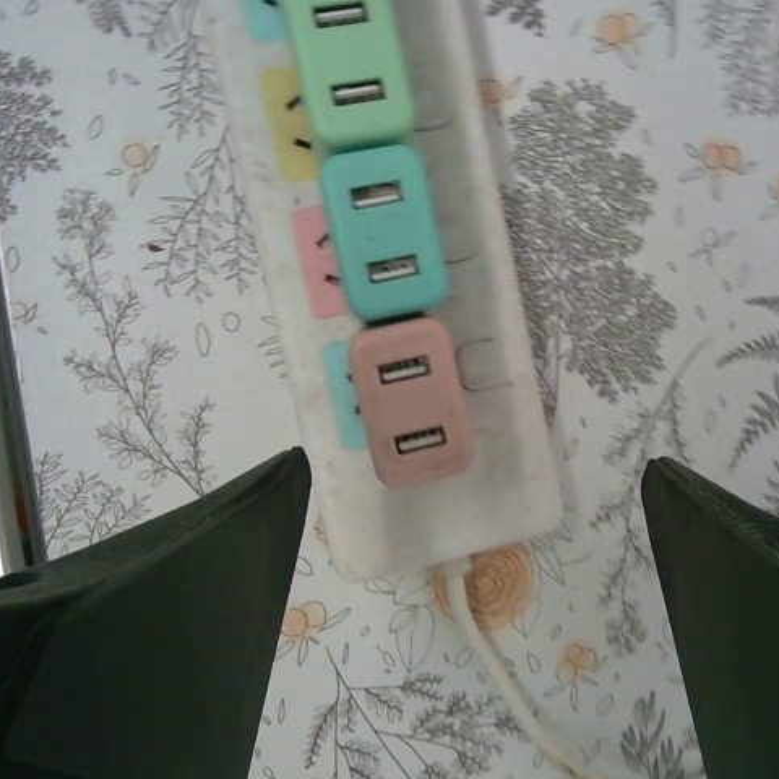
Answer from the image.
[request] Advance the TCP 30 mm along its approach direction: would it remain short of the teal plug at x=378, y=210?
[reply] Yes.
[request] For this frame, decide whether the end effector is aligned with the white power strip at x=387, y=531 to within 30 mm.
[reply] No.
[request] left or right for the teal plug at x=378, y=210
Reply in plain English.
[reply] For the teal plug at x=378, y=210, it's left.
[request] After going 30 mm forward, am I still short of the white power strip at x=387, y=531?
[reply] No.
